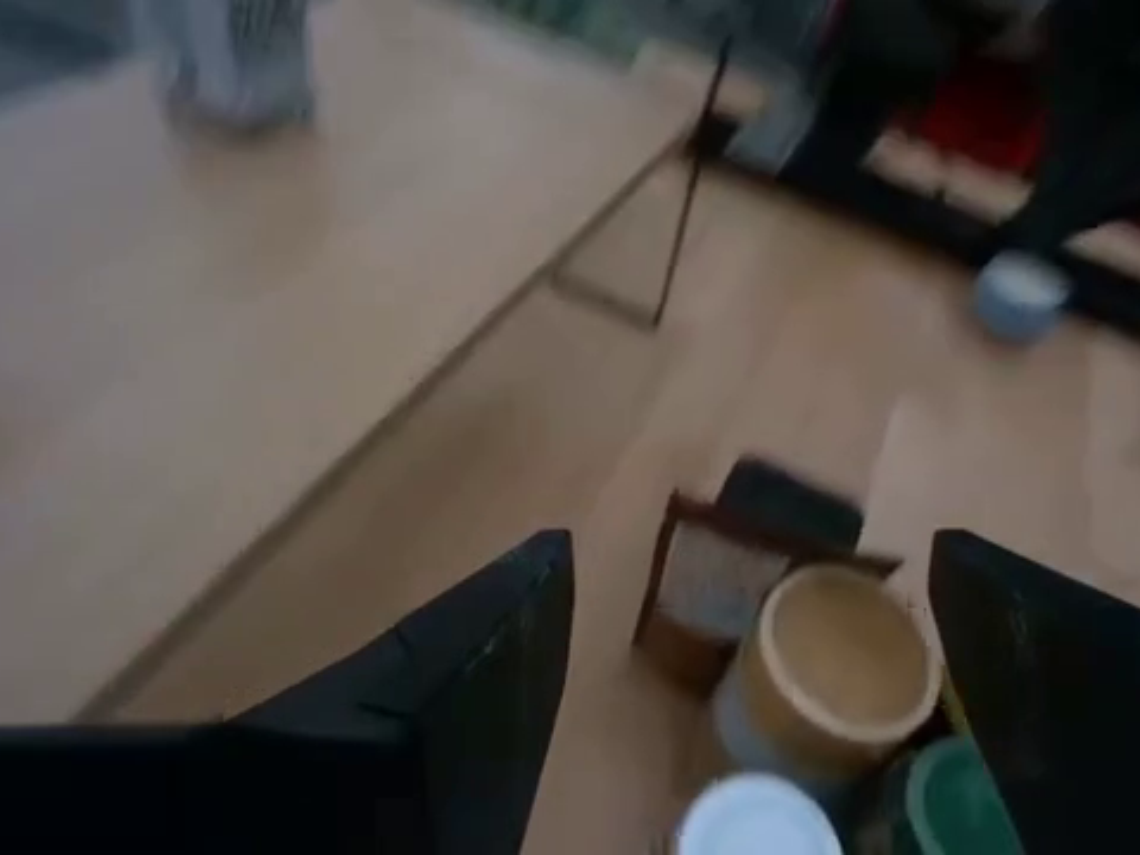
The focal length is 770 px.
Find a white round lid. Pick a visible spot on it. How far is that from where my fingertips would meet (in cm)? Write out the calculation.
Where the fingertips would meet: at (755, 569), depth ≈ 11.0 cm
White round lid: at (751, 818), depth ≈ 20.2 cm
Forward = object depth - fingertip depth = 20.2 - 11.0 = 9.2 cm
Right of the fingertips ≈ 0.8 cm
Down from the fingertips ≈ 8.2 cm
Straight-line distance = √(forward² + right² + down²) = √(9.2² + 0.8² + 8.2²) = 12.3 cm
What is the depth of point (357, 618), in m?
0.328
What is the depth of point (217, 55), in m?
0.260
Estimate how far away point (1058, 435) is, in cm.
50.8
